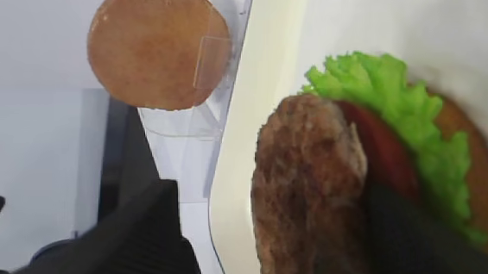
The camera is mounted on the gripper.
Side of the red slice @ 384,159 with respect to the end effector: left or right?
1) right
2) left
1) right
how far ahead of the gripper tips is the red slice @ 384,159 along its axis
0.3 in
